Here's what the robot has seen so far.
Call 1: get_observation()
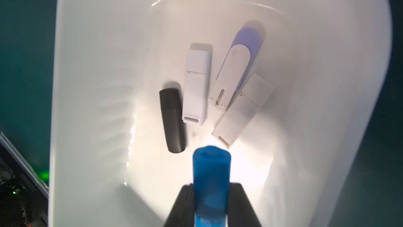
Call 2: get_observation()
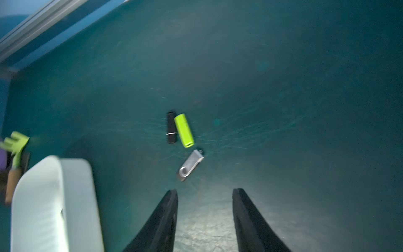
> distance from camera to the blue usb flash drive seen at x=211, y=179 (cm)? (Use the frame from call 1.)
8
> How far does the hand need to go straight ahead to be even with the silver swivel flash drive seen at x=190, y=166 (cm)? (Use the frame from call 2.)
13
